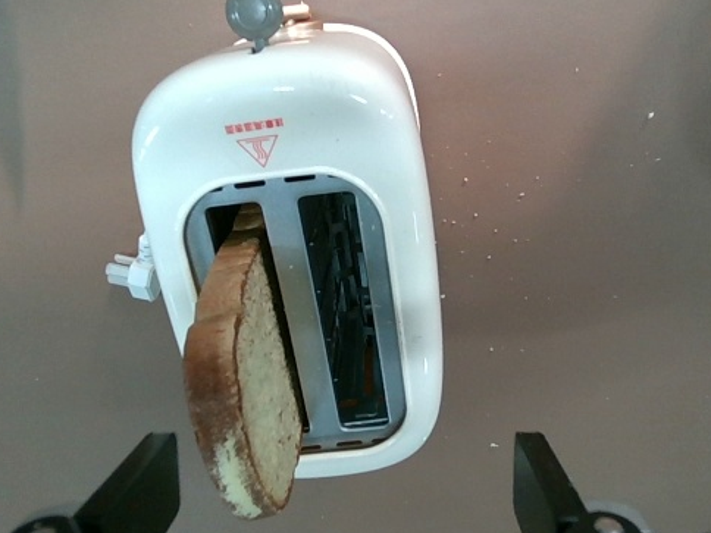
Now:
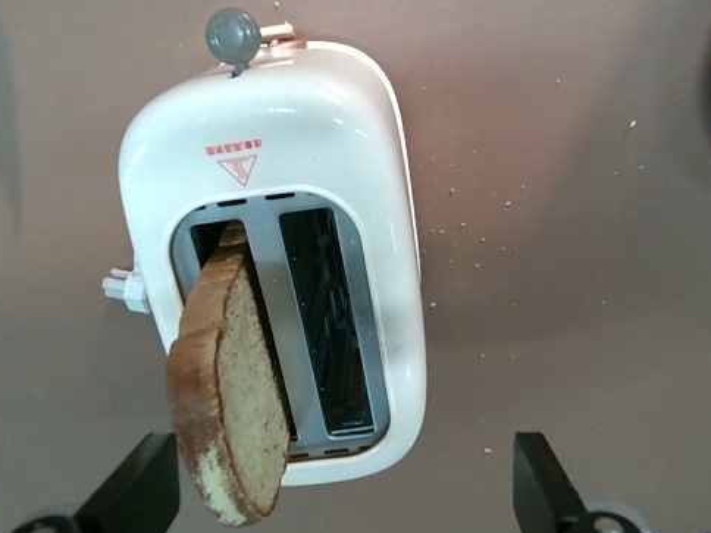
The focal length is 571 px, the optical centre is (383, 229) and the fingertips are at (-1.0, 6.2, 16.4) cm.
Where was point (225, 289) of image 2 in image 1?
[242, 274]
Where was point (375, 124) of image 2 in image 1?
[399, 105]
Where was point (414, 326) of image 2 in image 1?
[433, 317]
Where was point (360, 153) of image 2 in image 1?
[385, 135]
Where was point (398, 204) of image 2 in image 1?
[421, 190]
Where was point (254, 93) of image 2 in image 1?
[276, 70]
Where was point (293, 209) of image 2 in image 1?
[312, 192]
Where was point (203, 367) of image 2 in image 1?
[222, 354]
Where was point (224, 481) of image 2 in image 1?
[241, 472]
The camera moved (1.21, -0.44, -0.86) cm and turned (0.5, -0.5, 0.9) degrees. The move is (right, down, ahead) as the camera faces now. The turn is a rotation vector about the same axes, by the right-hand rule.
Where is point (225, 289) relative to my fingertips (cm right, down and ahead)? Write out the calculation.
Match in image 1: (242, 274)
Lens distortion: small
With the camera's turn undone = (242, 274) rotated by (-0.5, 0.5, -0.9) degrees = (248, 281)
Disparity in x = 248 - 225 = 23 px
Pixels from centre = 248 - 383 = -135 px
Depth = (focal length * move right - pixels from centre * move ahead) / disparity = (571 * 1.21 - (-135) * (-0.86)) / 23 = (690.91 - 116.1) / 23 = 574.81 / 23 = 25.0 cm
Right of the camera = (x - centre x) * depth / focal length = (225 - 383) * 25.0 / 571 = -6.9 cm
Down from the camera = (y - centre y) * depth / focal length = (289 - 229) * 25.0 / 571 = 2.6 cm
From the fingertips = (right, down, depth) - fingertips = (-6.9, 2.6, 25.0) - (-1.0, 6.2, 16.4) = (-5.9, -3.6, 8.6) cm
Would the fingertips close on that exact spot? no
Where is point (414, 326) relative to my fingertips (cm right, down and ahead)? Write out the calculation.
Match in image 1: (433, 317)
Lens distortion: small
With the camera's turn undone = (433, 317) rotated by (-0.5, 0.5, -0.9) degrees = (440, 321)
Disparity in x = 440 - 414 = 26 px
Pixels from centre = 440 - 383 = 57 px
Depth = (focal length * move right - pixels from centre * move ahead) / disparity = (571 * 1.21 - 57 * (-0.86)) / 26 = (690.91 - (-49.02)) / 26 = 739.93 / 26 = 28.5 cm
Right of the camera = (x - centre x) * depth / focal length = (414 - 383) * 28.5 / 571 = 1.5 cm
Down from the camera = (y - centre y) * depth / focal length = (326 - 229) * 28.5 / 571 = 4.8 cm
From the fingertips = (right, down, depth) - fingertips = (1.5, 4.8, 28.5) - (-1.0, 6.2, 16.4) = (2.5, -1.4, 12.1) cm
Would the fingertips close on that exact spot? no
